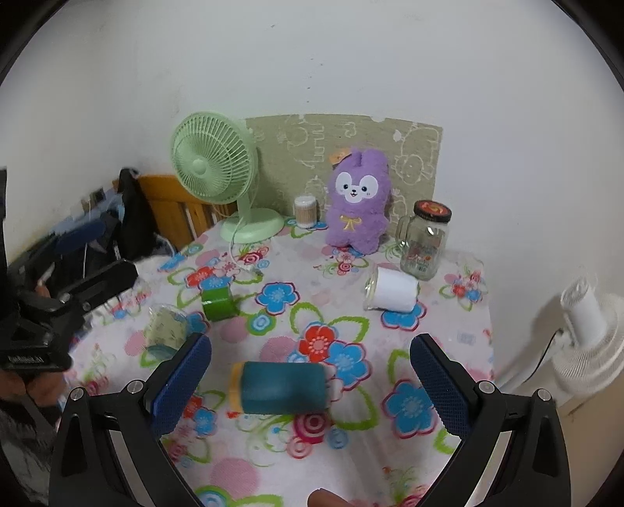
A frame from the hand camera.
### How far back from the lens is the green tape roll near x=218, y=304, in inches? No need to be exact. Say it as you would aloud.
Fourteen inches

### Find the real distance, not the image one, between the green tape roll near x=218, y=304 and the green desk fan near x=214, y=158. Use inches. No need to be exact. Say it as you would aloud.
Eleven inches

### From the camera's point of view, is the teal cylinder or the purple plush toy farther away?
The purple plush toy

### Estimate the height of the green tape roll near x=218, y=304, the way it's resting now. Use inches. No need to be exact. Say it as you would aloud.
Two inches

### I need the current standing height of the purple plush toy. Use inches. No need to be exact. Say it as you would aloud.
Eight inches

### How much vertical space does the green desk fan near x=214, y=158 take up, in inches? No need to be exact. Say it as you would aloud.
Twelve inches

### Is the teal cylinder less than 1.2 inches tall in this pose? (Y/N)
N

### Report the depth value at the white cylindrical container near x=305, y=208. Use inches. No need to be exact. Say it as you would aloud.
Twenty-three inches

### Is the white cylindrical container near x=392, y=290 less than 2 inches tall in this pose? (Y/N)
N

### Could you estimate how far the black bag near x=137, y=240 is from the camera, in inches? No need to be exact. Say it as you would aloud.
Thirty-four inches

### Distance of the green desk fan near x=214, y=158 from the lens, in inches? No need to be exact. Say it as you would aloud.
Sixteen inches

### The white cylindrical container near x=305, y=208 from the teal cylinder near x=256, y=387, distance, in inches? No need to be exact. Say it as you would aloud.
Eighteen inches

